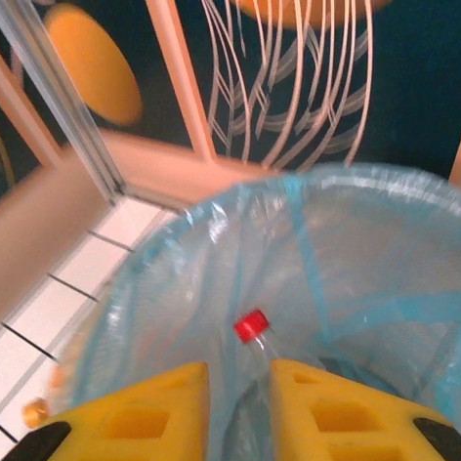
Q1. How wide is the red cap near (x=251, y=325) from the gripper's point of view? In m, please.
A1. 0.020 meters

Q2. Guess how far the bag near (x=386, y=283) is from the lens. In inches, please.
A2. 12.0 inches

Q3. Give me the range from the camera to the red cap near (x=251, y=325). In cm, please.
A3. 34.3 centimeters

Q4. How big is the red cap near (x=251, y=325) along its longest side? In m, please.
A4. 0.031 meters

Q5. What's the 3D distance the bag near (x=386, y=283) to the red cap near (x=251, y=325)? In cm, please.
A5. 11.9 centimeters

